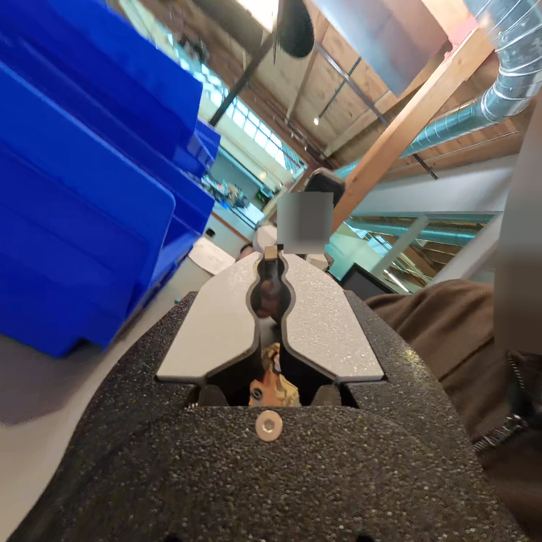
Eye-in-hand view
What's the camera's distance to the point at 302,83? Use a full sentence.

Looking through the camera, the point at 302,83 is about 385.4 centimeters away.

Looking at this photo, is the point at 153,337 farther from the camera than the point at 515,48? Reply YES or NO.

NO

In this picture, how far from the camera is the point at 97,83? Use a full sentence.

In camera coordinates, the point at 97,83 has a depth of 26.6 centimeters.

What depth does the camera see the point at 112,519 at? Use a full sentence.

The z-distance from the camera to the point at 112,519 is 3.8 centimeters.

Estimate the distance from the camera to the point at 268,232. Use a full sentence.

The point at 268,232 has a depth from the camera of 20.3 centimeters.

Less than 200 centimeters between the lens and the point at 356,124? Reply YES or NO.

NO

